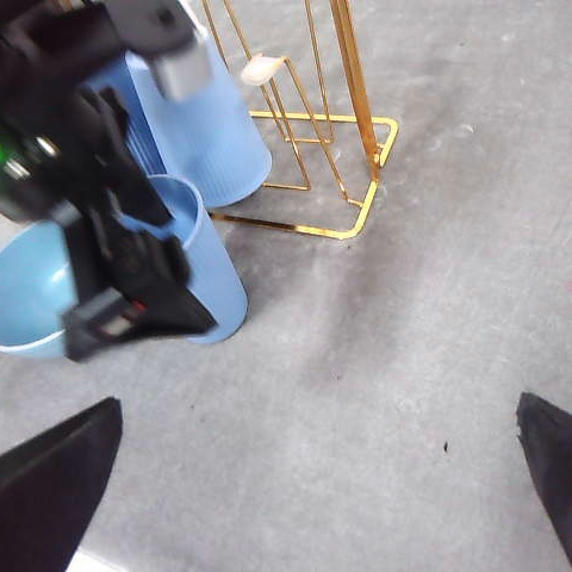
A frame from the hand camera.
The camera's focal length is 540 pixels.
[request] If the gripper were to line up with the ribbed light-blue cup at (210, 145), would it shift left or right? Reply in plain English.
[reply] For alignment with the ribbed light-blue cup at (210, 145), the direction of travel is left.
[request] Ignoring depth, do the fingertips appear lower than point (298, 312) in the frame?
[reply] Yes.
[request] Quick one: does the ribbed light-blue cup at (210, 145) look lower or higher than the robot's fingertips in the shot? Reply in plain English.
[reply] The ribbed light-blue cup at (210, 145) is higher in the shot.
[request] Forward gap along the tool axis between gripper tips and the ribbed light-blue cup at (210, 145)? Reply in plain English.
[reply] To be level with the ribbed light-blue cup at (210, 145), the gripper must still advance 28 centimetres.
